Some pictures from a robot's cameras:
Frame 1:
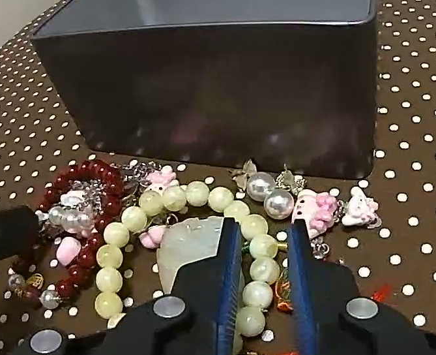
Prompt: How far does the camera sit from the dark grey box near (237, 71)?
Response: roughly 13.2 cm

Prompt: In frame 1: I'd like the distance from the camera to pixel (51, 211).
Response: roughly 16.1 cm

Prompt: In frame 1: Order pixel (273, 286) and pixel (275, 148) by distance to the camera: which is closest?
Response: pixel (273, 286)

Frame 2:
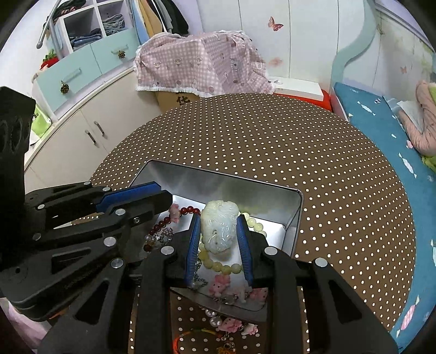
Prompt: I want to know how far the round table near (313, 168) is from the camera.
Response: roughly 20.3 cm

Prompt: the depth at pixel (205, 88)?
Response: roughly 77.4 cm

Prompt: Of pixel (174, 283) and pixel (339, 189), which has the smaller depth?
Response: pixel (174, 283)

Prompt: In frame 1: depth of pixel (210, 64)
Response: roughly 13.4 cm

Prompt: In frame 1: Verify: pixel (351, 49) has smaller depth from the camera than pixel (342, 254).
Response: yes

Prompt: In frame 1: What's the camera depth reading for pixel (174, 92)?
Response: roughly 15.1 cm

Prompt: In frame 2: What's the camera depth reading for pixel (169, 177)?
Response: roughly 17.3 cm

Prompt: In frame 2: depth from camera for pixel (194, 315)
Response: roughly 11.9 cm

